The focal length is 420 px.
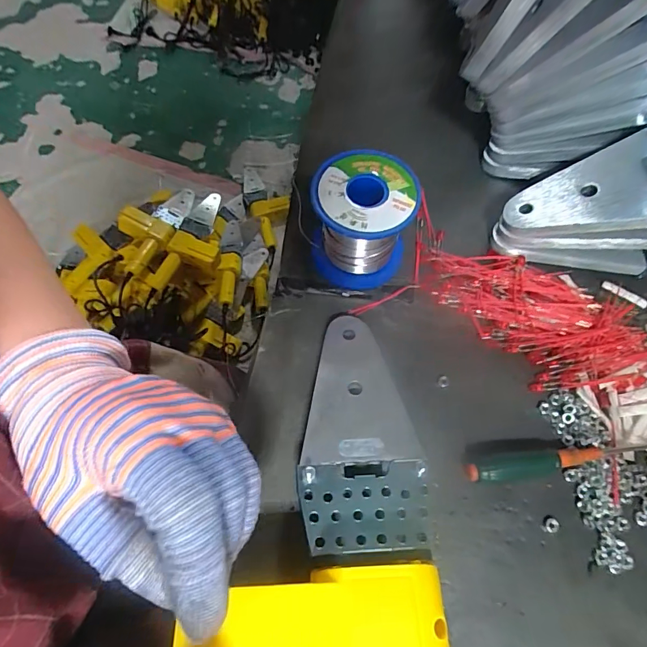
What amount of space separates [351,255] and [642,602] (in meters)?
0.249

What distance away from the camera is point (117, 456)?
148 millimetres

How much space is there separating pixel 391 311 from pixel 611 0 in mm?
204

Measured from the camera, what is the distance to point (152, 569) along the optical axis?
163mm

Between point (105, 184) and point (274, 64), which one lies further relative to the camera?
point (274, 64)

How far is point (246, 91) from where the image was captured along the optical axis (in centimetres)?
164.4

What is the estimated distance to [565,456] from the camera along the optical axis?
24.0 centimetres

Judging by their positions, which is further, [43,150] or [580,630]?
[43,150]

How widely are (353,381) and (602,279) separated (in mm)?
196

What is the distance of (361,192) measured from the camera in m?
0.260

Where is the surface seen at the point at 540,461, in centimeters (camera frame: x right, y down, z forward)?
(12.2, 7.8, 23.7)

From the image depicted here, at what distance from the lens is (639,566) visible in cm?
22.9

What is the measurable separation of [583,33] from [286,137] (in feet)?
4.251

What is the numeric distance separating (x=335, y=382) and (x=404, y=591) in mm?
110

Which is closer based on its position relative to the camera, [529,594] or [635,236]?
[529,594]

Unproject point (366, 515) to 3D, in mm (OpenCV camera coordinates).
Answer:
(22, 97, 213)

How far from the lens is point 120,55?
178.1cm

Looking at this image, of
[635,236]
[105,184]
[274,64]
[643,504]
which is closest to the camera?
[643,504]

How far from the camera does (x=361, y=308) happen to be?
0.287 metres

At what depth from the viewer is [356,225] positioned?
24.7cm

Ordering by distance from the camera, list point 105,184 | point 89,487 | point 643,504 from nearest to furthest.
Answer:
1. point 89,487
2. point 643,504
3. point 105,184

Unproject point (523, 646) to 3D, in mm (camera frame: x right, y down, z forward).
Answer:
(102, 164, 215)

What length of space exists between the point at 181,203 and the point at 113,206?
44.3cm
